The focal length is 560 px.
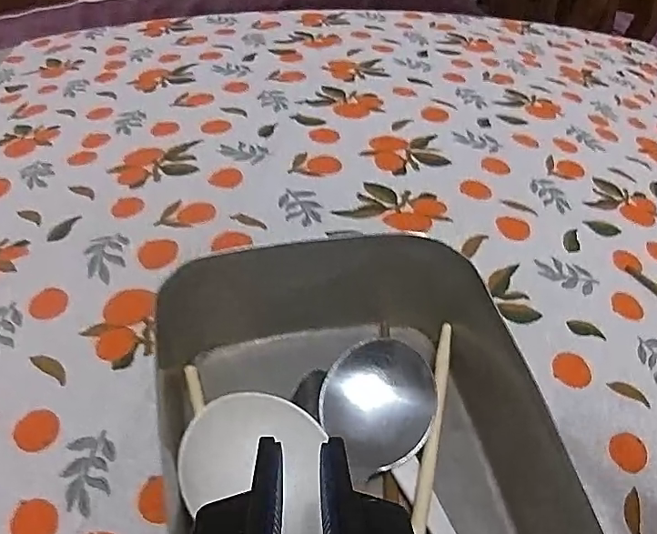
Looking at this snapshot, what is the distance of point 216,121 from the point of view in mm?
391

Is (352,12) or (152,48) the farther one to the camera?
(352,12)

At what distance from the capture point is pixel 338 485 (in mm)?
100

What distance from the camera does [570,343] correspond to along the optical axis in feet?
0.851

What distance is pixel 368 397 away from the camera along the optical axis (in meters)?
0.198

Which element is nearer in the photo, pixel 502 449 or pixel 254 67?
pixel 502 449

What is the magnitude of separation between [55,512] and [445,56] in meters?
0.499

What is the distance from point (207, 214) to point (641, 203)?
299mm

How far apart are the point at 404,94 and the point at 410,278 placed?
0.256 m

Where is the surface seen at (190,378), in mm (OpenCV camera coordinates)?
(-58, 46, 226)

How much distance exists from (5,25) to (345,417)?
1117 mm

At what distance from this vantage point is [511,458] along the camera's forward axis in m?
0.192

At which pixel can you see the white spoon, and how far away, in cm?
(224, 443), 17.8 cm

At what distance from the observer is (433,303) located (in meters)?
0.236

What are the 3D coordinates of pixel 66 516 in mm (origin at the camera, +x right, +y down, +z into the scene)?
(-99, 93, 180)

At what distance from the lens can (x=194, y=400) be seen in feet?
0.719

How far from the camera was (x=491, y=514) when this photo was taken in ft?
0.632

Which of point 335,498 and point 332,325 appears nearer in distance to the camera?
point 335,498
